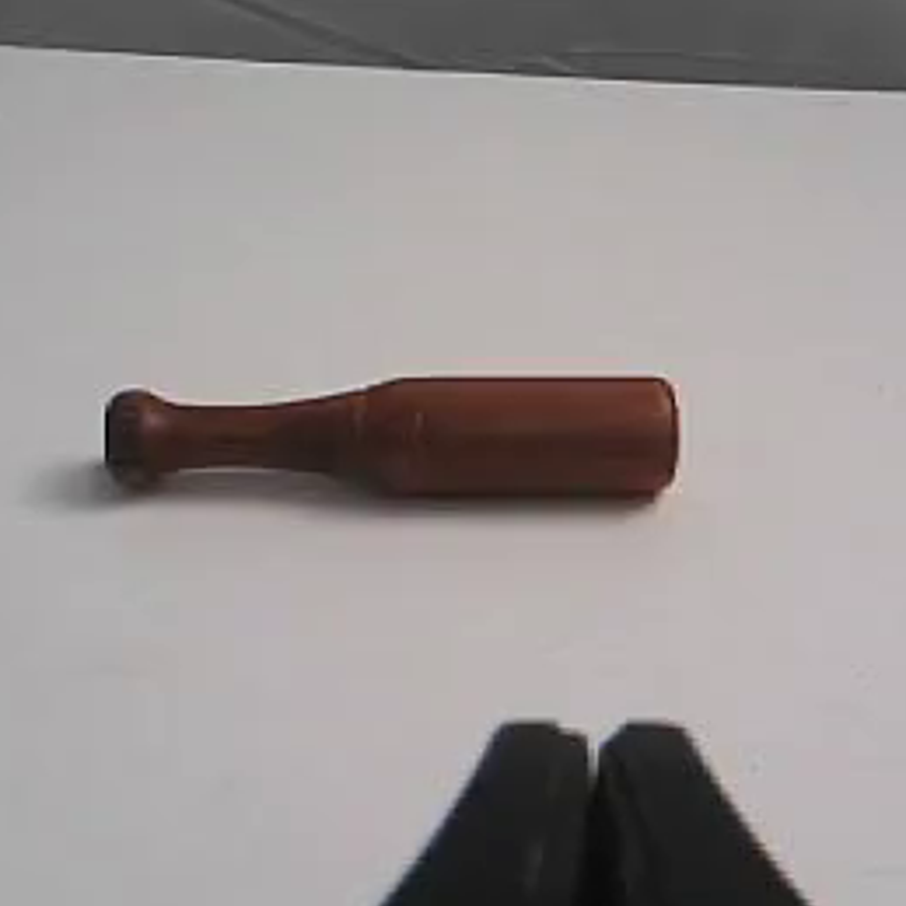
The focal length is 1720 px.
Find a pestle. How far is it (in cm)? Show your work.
Pixel: (397, 435)
Edges: (106, 439), (676, 439)
Apparent size = 676 - 106 = 570 px
Actual size ≈ 14.7 cm
Depth = focal length · actual size / apparent size = 1720 · 14.7 / 570 = 44.4 cm
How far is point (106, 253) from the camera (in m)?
0.556
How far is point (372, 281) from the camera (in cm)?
55.4
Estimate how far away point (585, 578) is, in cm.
43.2
